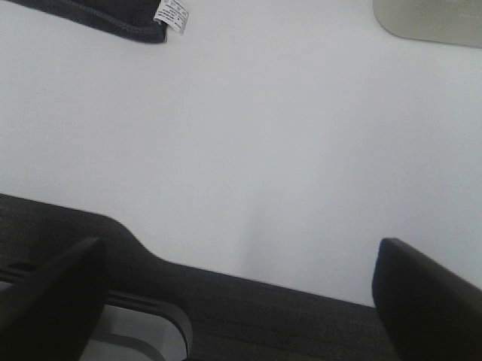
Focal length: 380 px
Query: fingertips to the tag near (172, 14), full move in tool frame pls
Result: Left: 54 mm, up: 79 mm and forward: 249 mm.
